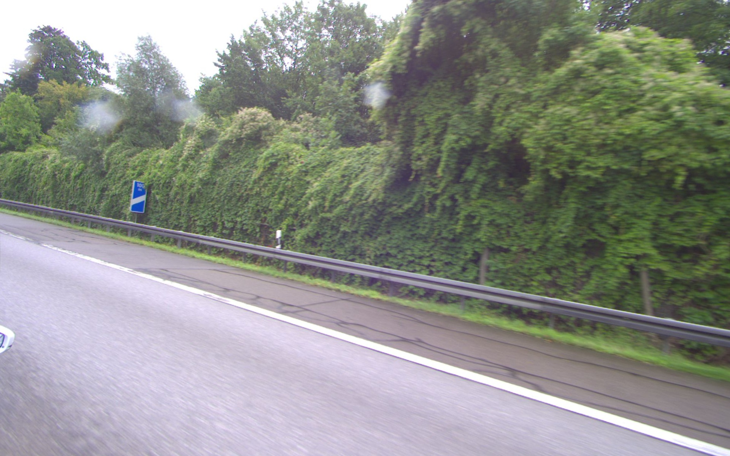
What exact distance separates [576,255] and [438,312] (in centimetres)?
406

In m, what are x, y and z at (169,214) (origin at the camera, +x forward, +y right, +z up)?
(18.56, -9.75, 1.15)

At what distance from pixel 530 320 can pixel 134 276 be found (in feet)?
31.9

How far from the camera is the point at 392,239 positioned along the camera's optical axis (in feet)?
40.5

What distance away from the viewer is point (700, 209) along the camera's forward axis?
308 inches

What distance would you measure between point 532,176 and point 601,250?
2.49 meters

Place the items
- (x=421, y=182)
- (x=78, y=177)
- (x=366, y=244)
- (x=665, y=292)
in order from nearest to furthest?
1. (x=665, y=292)
2. (x=421, y=182)
3. (x=366, y=244)
4. (x=78, y=177)

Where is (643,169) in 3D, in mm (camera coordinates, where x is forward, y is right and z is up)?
(8066, 5942, 1421)

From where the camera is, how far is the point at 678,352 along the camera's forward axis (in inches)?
304

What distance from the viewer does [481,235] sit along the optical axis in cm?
991

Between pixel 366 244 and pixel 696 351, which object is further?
pixel 366 244

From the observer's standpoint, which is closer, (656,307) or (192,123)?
(656,307)

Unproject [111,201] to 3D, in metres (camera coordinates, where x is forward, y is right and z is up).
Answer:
(21.08, -14.30, 1.99)

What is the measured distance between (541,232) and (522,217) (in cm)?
61

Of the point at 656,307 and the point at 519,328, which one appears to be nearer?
the point at 519,328

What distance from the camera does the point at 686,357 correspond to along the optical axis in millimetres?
6985

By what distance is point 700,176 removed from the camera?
7883mm

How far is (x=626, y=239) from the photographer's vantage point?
8300 millimetres

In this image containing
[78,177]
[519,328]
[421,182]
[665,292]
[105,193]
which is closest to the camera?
[519,328]

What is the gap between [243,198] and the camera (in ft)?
52.2

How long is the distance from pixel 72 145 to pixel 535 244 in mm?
28897

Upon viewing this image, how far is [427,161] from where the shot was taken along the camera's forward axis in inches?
403

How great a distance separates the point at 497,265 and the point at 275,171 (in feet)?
29.9
